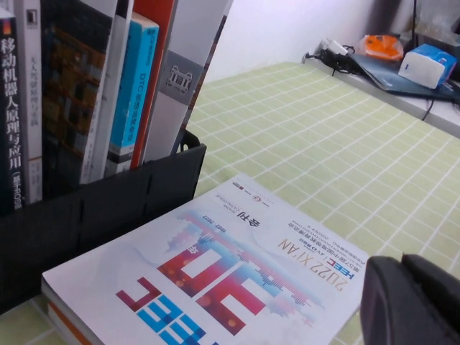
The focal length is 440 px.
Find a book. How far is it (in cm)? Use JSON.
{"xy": [142, 37], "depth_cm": 35.1}
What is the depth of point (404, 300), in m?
0.089
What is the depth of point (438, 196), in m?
0.755
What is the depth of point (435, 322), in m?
0.081
